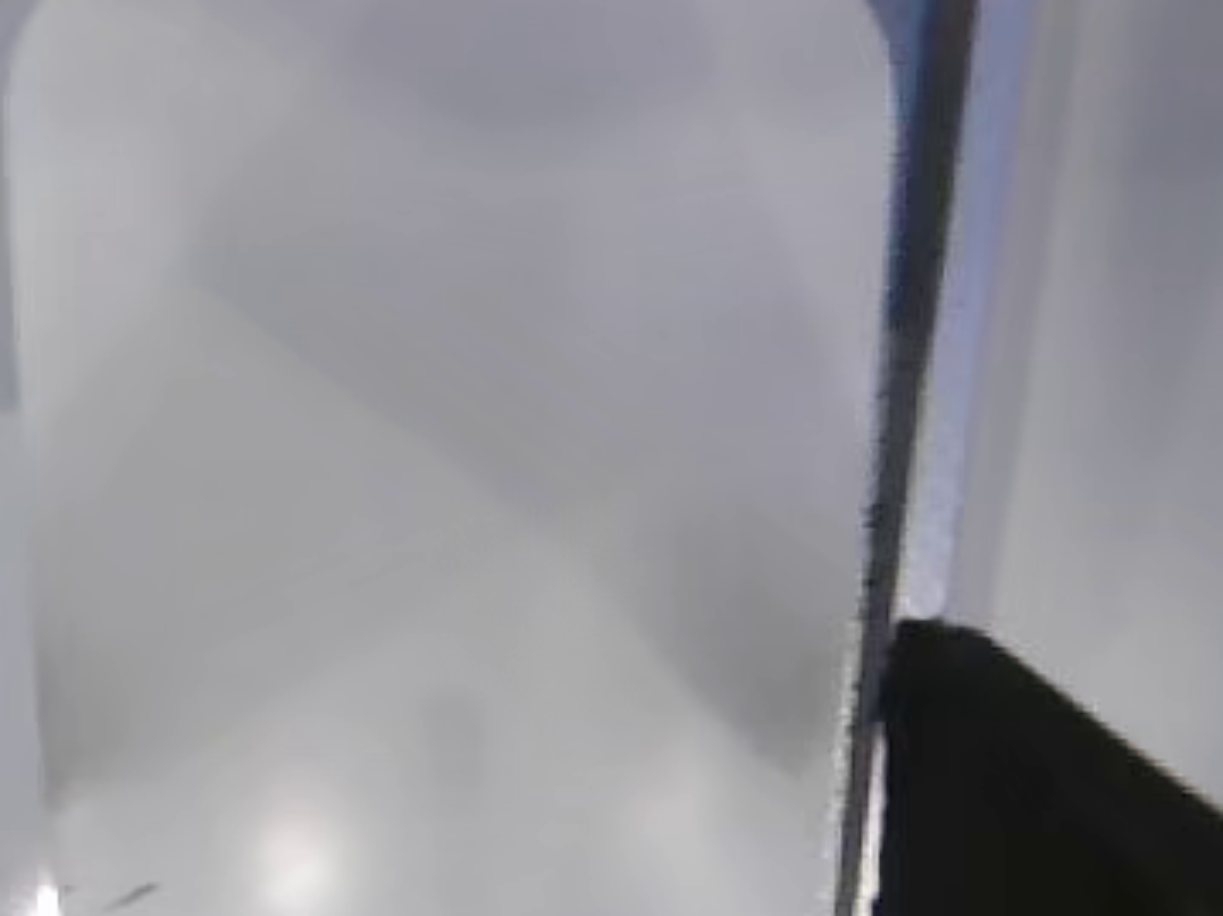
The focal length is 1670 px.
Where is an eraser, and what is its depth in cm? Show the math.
Pixel: (454, 246)
Edges: (35, 578), (860, 578)
Size in the image = 860 − 35 = 825 px
Physical size ≈ 6.0 cm
Distance from the camera = focal length × physical size ÷ size in the image = 1670 × 6.0 ÷ 825 = 12.1 cm
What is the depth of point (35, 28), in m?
0.108
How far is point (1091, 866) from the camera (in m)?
0.089
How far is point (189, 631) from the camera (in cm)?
12.1
